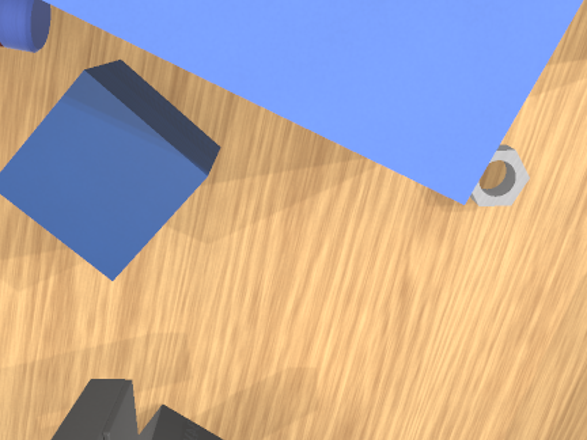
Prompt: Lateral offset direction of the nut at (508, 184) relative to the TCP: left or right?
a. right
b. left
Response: a

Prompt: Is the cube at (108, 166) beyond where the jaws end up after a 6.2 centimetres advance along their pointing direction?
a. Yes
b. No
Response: b

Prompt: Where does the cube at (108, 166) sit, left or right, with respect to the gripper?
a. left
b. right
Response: a

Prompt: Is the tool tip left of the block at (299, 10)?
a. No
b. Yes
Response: a

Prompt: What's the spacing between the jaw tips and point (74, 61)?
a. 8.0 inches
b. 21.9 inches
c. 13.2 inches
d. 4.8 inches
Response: d

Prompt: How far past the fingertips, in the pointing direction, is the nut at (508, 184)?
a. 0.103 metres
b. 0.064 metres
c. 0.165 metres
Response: b

